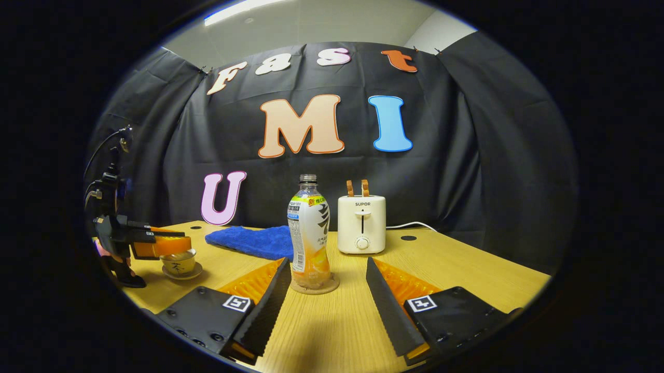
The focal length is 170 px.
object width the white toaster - 0.12 meters
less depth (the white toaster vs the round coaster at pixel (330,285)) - the round coaster
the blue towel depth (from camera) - 0.40 meters
